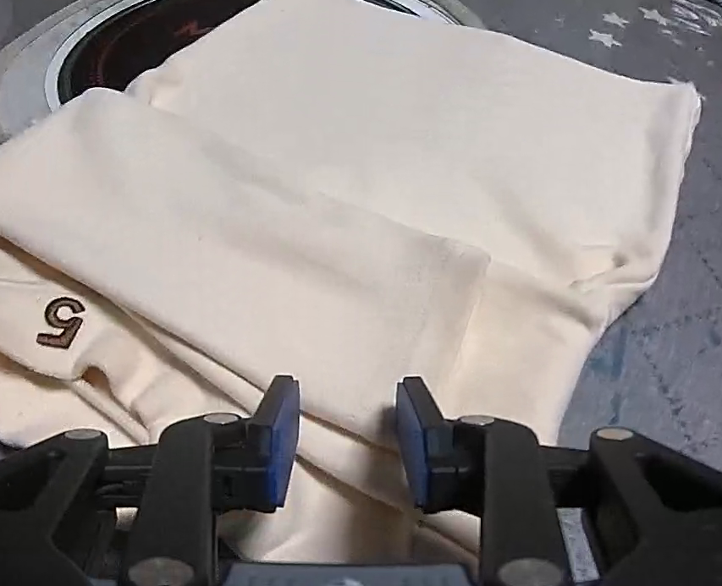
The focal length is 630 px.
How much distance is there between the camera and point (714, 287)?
9.41 inches

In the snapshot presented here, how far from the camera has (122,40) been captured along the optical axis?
36.7 cm

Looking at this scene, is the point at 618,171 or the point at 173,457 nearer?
the point at 173,457

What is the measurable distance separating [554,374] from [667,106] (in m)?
0.210

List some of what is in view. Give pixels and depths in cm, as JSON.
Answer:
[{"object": "cream garment", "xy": [345, 179], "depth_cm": 26.6}]

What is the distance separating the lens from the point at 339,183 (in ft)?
0.867

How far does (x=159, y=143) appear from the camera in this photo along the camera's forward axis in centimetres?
24.7

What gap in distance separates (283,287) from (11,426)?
101 millimetres

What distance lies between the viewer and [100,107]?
257 millimetres

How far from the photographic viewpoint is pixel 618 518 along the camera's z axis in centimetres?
7.0

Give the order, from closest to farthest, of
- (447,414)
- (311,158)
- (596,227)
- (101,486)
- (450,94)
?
(101,486) < (447,414) < (596,227) < (311,158) < (450,94)

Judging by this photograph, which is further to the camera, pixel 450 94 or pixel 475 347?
pixel 450 94

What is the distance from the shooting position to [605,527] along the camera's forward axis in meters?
0.074

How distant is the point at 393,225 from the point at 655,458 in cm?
15.6

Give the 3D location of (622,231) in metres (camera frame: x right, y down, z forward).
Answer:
(0.110, -0.024, 0.246)

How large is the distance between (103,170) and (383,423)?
149mm

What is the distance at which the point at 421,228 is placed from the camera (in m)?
0.245

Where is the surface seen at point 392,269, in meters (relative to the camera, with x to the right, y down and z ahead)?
(0.011, -0.008, 0.213)
